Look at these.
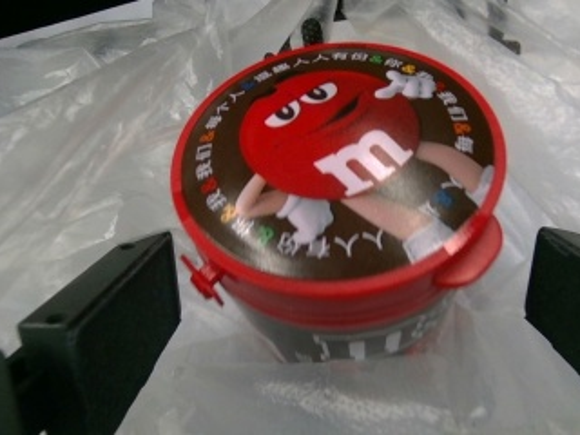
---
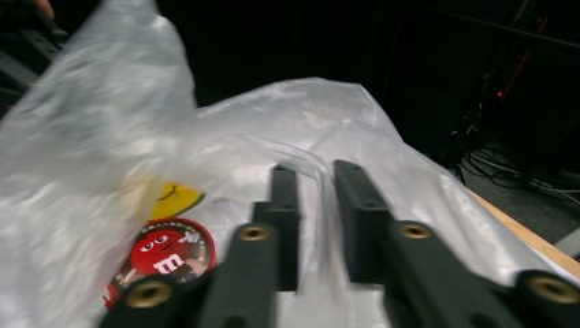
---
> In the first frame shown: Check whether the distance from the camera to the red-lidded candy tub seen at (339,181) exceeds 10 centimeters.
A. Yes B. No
B.
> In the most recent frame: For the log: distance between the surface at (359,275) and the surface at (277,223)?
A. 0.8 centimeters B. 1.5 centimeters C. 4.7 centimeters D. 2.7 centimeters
D.
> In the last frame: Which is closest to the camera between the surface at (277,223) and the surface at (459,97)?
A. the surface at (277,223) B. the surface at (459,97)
A.
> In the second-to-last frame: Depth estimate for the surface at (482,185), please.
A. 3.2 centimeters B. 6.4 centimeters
B.
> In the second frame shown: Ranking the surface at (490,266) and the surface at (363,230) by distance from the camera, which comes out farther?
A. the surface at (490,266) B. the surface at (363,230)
A.
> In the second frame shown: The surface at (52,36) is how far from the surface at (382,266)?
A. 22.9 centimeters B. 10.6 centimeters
A.
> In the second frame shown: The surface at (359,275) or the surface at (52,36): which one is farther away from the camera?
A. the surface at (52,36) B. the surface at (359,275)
A.
